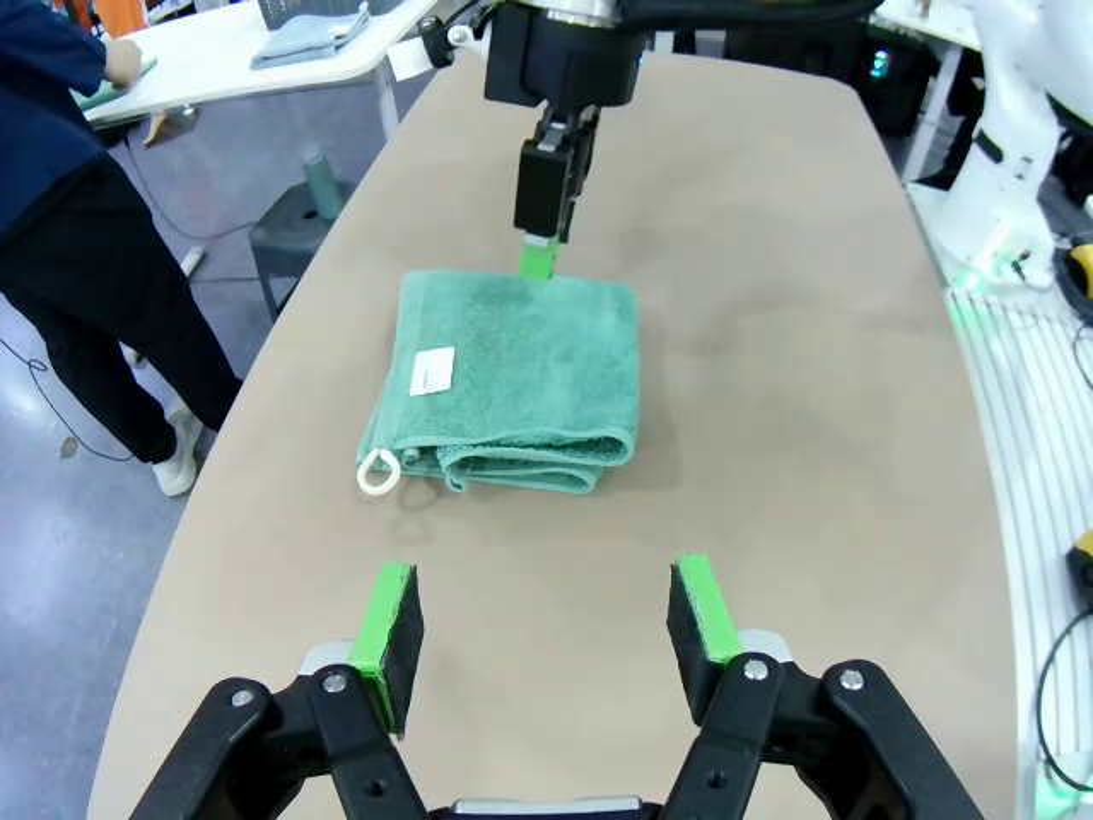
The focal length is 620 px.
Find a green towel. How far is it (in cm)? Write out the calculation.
Pixel: (537, 410)
Endpoints: (388, 378), (638, 390)
Span in pixels = √((638 − 388)² + (390 − 378)²) = 250 px
True span ≈ 17.3 cm
Distance from the camera = focal length × true span ÷ span in pixels = 620 × 17.3 ÷ 250 = 42.9 cm
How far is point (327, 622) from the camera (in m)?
0.354
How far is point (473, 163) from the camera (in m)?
0.621
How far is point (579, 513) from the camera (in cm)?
39.2
